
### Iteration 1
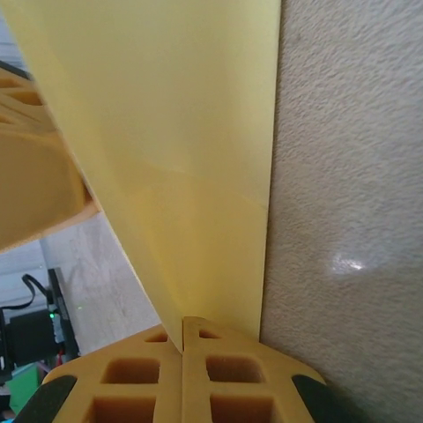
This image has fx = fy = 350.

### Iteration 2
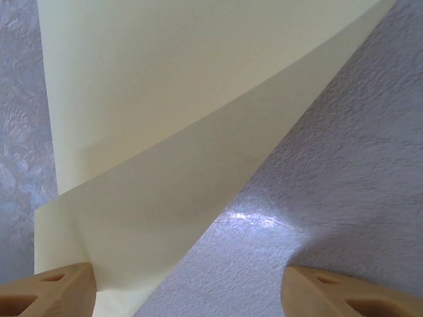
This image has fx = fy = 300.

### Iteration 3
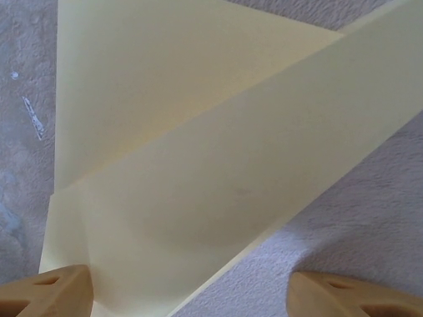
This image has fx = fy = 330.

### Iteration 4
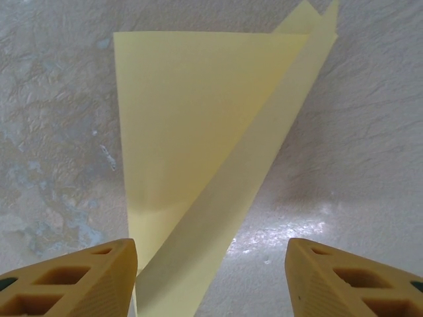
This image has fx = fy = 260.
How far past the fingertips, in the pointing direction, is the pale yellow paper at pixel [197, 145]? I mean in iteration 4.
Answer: 3 cm
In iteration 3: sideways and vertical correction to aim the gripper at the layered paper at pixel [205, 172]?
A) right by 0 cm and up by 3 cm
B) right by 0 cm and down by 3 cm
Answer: A
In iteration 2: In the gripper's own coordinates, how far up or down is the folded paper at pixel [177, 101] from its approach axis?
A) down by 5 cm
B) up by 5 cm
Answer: B
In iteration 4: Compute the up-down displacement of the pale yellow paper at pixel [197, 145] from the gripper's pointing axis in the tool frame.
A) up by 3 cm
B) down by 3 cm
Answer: A
